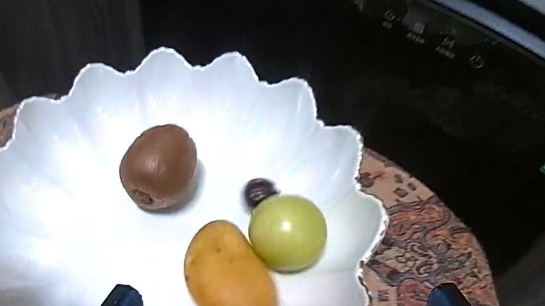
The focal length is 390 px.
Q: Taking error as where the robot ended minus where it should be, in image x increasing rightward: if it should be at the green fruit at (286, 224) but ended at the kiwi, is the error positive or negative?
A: negative
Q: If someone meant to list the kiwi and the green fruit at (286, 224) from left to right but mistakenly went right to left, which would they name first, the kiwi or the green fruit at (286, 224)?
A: the green fruit
